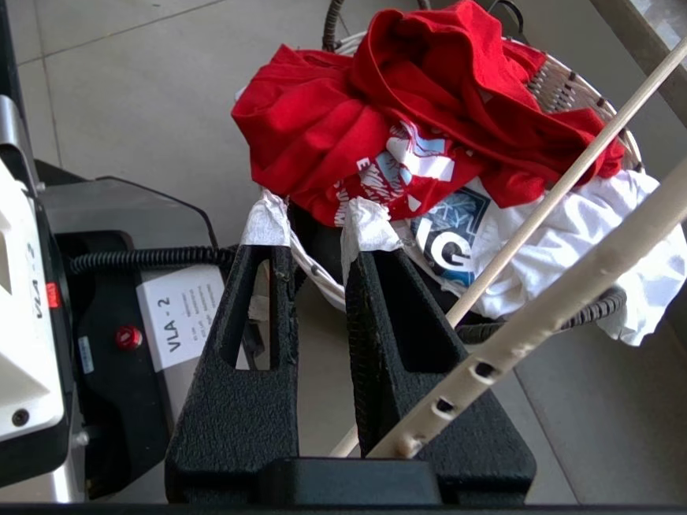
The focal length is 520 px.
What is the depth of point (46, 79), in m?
1.061
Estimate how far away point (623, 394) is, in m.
0.719
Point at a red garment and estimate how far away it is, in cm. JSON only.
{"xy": [433, 75], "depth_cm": 49.7}
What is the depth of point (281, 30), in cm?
104.0
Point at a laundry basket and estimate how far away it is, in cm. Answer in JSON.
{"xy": [563, 92], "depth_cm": 53.9}
